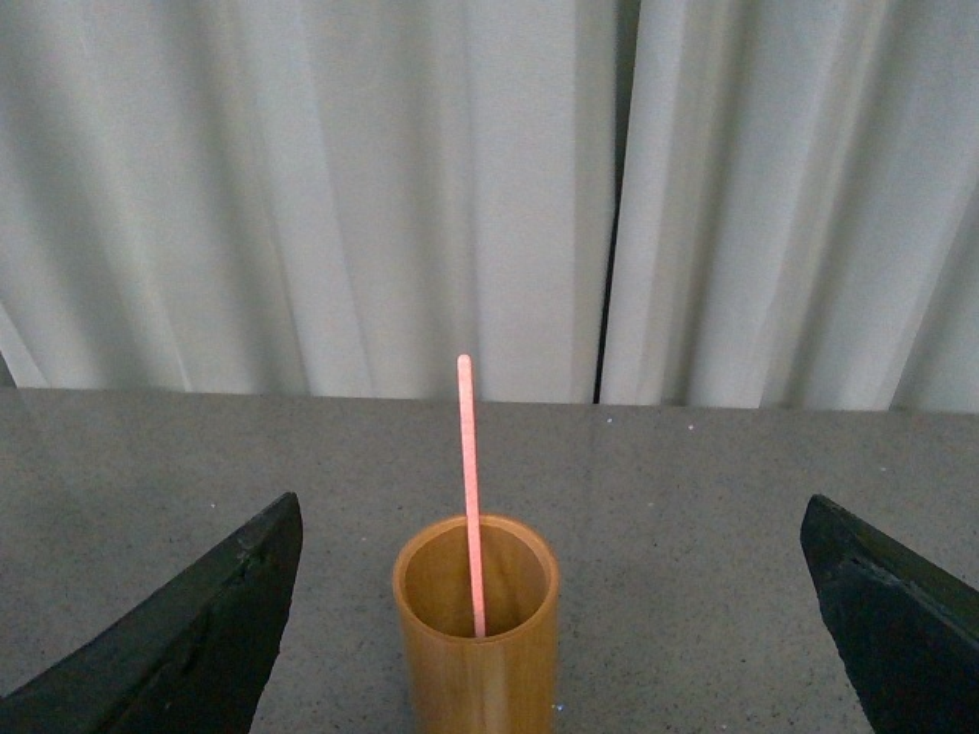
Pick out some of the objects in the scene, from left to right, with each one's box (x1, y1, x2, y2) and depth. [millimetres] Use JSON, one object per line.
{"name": "white curtain", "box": [0, 0, 979, 411], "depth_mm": 542}
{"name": "brown cup", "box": [393, 515, 558, 734], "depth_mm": 267}
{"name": "pink stick", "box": [457, 355, 486, 638], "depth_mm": 309}

